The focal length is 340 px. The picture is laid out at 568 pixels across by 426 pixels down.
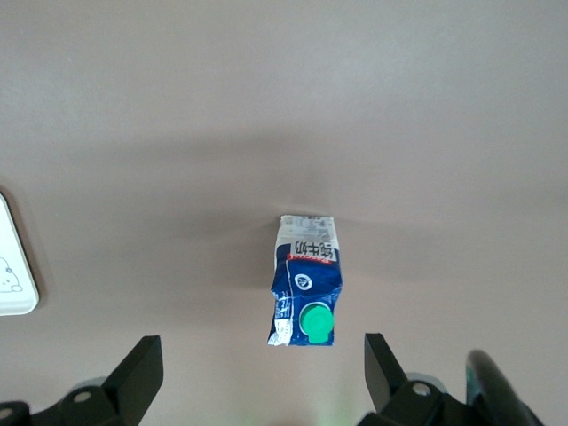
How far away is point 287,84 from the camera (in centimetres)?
44.4

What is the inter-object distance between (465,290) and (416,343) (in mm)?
119

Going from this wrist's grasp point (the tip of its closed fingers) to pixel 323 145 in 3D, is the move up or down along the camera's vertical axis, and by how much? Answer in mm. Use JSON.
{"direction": "up", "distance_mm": 154}

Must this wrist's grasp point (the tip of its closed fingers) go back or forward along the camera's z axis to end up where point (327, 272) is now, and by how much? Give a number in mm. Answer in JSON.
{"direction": "forward", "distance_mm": 186}

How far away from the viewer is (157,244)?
0.52m

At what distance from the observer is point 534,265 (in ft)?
1.67

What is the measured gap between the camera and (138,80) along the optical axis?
17.68 inches

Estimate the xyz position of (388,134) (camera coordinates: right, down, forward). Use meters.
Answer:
(0.137, -0.107, 0.458)

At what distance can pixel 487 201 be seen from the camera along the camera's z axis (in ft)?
1.58

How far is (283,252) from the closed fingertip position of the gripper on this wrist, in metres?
0.22

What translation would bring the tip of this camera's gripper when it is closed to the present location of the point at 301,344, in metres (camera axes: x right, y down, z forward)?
(0.026, 0.068, 0.172)

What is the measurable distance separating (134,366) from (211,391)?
561 mm

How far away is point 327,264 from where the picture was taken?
0.36 metres

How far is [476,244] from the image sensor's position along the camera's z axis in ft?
1.65

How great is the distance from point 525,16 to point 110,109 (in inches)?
21.13

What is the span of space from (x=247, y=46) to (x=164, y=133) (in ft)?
0.52

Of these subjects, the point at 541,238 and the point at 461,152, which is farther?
the point at 541,238

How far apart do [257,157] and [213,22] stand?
0.577ft

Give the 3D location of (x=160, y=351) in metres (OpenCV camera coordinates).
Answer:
(-0.057, 0.061, 0.154)

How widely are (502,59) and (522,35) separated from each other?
3.1cm

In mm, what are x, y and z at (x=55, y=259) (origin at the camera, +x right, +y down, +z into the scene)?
(-365, 71, 538)

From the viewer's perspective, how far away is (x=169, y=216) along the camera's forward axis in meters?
0.51

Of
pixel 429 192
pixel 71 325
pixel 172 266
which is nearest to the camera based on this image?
pixel 429 192

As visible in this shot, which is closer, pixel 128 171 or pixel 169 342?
pixel 128 171

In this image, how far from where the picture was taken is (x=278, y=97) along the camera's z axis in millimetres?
449

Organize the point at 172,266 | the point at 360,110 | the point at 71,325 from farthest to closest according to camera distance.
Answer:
the point at 71,325 > the point at 172,266 > the point at 360,110

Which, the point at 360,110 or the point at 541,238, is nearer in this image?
the point at 360,110
